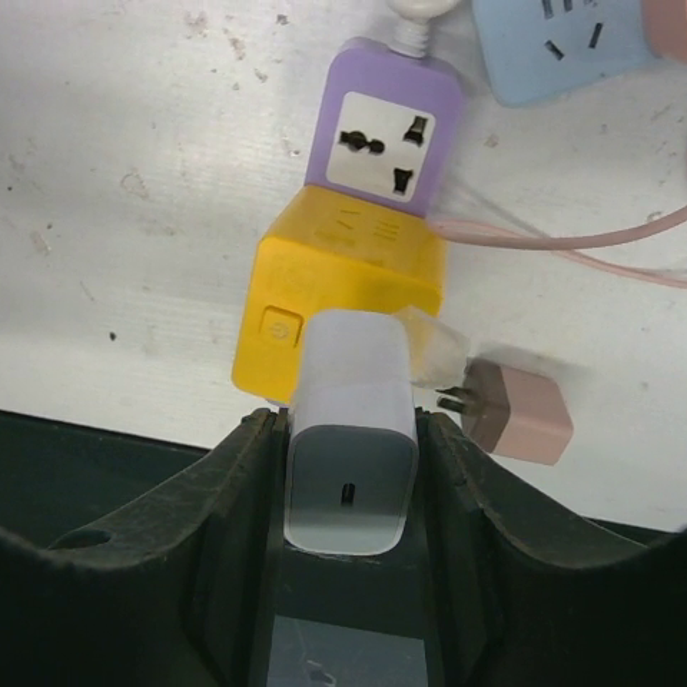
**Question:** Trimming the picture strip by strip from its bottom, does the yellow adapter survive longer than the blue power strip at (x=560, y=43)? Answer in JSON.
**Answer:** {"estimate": "no"}

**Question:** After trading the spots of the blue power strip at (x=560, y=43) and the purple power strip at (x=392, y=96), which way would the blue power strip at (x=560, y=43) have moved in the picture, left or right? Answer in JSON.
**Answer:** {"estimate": "left"}

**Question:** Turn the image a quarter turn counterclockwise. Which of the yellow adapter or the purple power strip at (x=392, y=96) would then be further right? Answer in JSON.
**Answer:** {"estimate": "the yellow adapter"}

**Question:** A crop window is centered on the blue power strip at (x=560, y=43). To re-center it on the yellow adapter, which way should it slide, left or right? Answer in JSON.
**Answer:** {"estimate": "left"}

